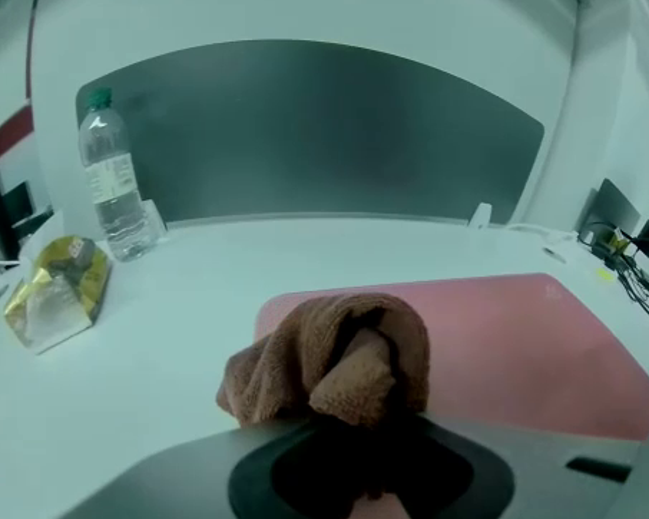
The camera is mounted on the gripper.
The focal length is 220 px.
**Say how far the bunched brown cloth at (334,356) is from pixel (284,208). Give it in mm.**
282mm.

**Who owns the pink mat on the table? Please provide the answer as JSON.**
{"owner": null, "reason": "The photo does not show who owns the mat."}

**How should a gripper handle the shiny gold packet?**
Gently, without crushing it.

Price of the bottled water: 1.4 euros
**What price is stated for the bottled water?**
1.4 euros

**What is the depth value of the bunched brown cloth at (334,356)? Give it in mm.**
86mm.

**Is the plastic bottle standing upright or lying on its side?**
The plastic bottle is standing upright.

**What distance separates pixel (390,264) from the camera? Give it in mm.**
247mm.

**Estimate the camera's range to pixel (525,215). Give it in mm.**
674mm.

